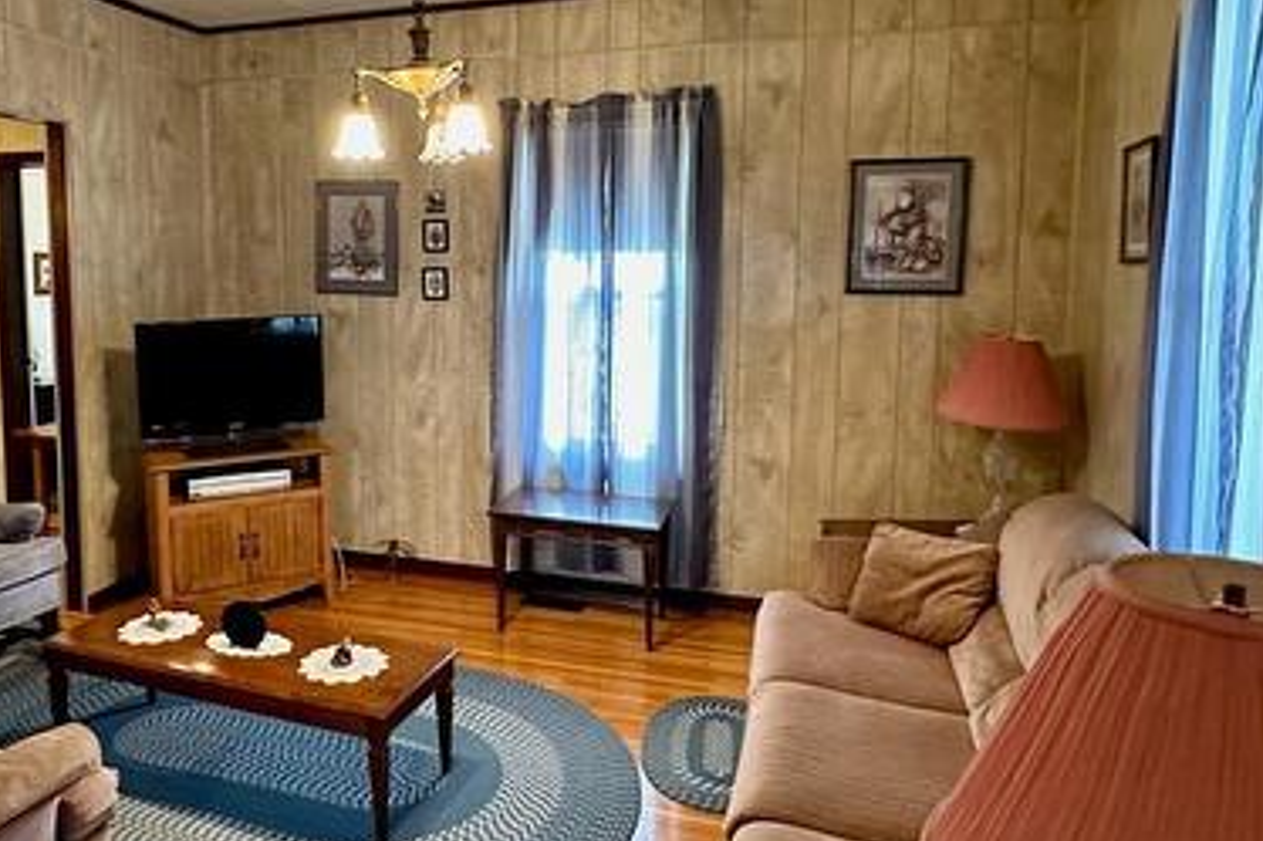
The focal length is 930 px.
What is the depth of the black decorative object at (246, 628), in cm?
291.6
